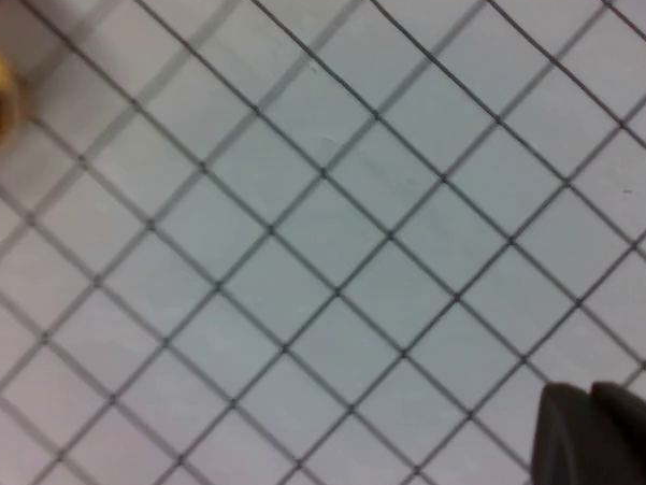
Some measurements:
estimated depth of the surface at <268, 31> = 34 cm
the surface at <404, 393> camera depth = 36 cm
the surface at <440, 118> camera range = 35 cm
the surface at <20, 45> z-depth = 34 cm
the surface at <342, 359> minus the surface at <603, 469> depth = 27 cm
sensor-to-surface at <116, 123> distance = 34 cm
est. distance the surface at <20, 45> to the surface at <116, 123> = 6 cm
